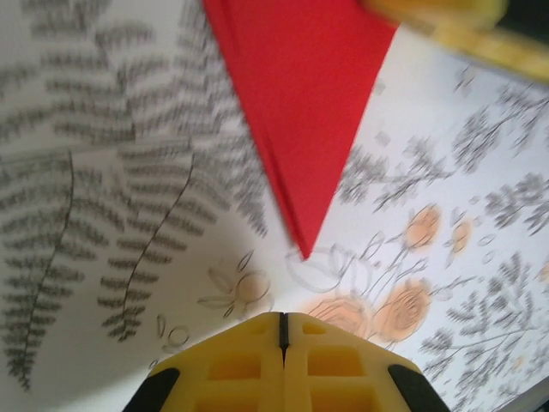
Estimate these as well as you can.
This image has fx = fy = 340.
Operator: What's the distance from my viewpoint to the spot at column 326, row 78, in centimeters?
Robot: 9.1 centimeters
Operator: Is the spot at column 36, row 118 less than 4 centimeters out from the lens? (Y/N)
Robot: N
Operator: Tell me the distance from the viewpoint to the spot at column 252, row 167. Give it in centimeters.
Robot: 9.0 centimeters
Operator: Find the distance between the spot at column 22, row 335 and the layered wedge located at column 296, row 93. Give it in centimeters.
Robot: 8.7 centimeters
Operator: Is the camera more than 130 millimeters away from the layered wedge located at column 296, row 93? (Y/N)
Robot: N
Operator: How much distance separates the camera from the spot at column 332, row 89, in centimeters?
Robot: 9.3 centimeters
